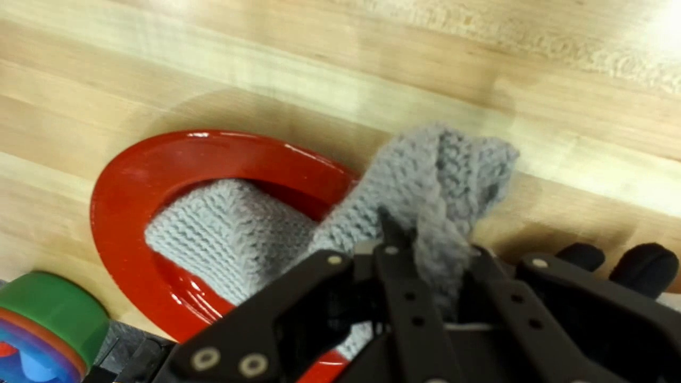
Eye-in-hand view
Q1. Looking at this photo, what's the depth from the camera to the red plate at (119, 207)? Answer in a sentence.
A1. The red plate at (119, 207) lies at roughly 25.2 centimeters from the camera.

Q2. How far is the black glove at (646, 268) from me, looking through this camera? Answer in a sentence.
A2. The black glove at (646, 268) appears at a camera distance of 17.5 centimeters.

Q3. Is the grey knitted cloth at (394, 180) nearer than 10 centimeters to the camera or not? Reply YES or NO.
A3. NO

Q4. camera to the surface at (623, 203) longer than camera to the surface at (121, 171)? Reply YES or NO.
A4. NO

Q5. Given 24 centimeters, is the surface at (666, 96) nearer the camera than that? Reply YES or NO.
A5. YES

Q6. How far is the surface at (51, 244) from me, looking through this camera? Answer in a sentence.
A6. From where the picture was taken, the surface at (51, 244) is about 35.0 centimeters away.

